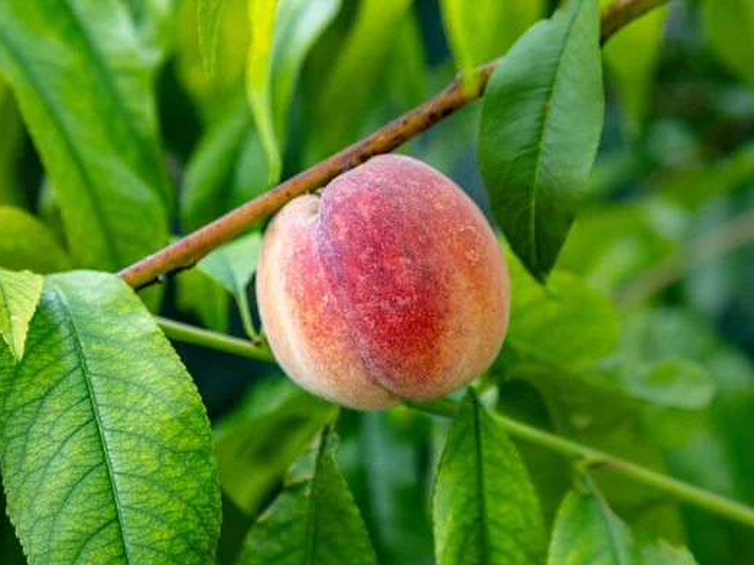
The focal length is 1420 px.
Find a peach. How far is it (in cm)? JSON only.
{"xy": [384, 288], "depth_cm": 35.1}
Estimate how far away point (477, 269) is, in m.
0.360
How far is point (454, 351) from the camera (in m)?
0.358
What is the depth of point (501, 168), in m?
0.374
